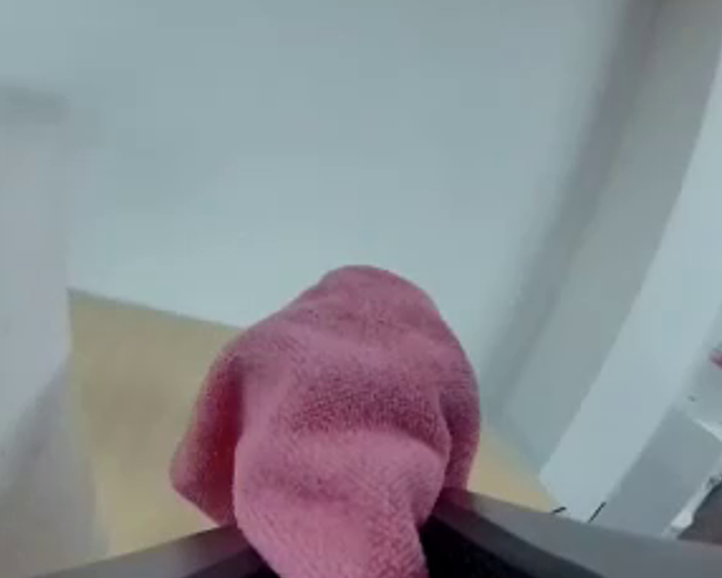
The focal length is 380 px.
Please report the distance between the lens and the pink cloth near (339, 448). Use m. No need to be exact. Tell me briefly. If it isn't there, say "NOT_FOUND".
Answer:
About 0.07 m.
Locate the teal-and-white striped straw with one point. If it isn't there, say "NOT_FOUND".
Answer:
NOT_FOUND
